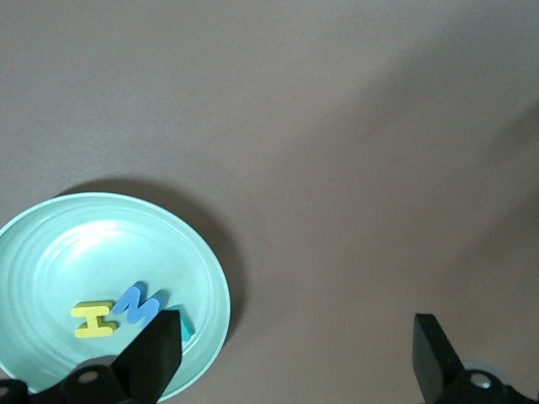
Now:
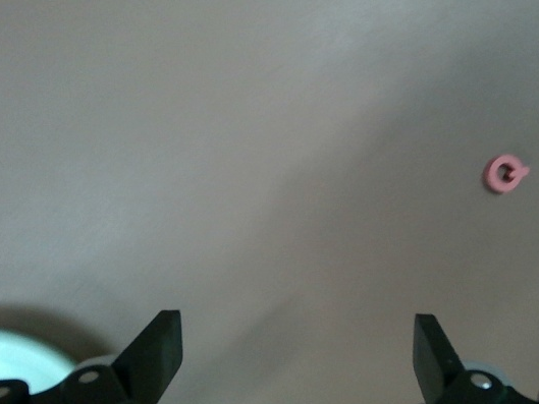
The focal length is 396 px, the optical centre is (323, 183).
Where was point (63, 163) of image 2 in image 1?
[183, 42]
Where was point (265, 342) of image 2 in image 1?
[362, 227]
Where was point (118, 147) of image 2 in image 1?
[236, 27]
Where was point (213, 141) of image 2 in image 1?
[326, 26]
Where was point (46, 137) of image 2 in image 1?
[168, 15]
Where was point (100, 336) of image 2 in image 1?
[213, 213]
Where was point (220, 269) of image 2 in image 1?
[326, 154]
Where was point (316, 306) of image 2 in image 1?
[411, 196]
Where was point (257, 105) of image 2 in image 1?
out of view
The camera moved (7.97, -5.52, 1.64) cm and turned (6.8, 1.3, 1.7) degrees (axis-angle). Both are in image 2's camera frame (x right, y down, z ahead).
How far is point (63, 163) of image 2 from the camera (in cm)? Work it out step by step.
Match in image 1: (183, 42)
Lens distortion: small
With the camera's turn undone = (183, 42) rotated by (-6.8, -1.3, -1.7) degrees = (174, 96)
Disparity in x = 174 - 63 = 111 px
Pixels from centre = 174 - 323 = -149 px
Depth = (focal length · move right - pixels from centre · move ahead) / disparity = (396 · 7.97 - (-149) · 1.64) / 111 = (3156.12 - (-244.36)) / 111 = 3400.48 / 111 = 30.6 cm
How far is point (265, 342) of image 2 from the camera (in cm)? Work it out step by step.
Match in image 1: (362, 227)
Lens distortion: small
With the camera's turn undone = (362, 227) rotated by (-6.8, -1.3, -1.7) degrees = (356, 274)
Disparity in x = 356 - 265 = 91 px
Pixels from centre = 356 - 323 = 33 px
Depth = (focal length · move right - pixels from centre · move ahead) / disparity = (396 · 7.97 - 33 · 1.64) / 91 = (3156.12 - 54.12) / 91 = 3102 / 91 = 34.1 cm
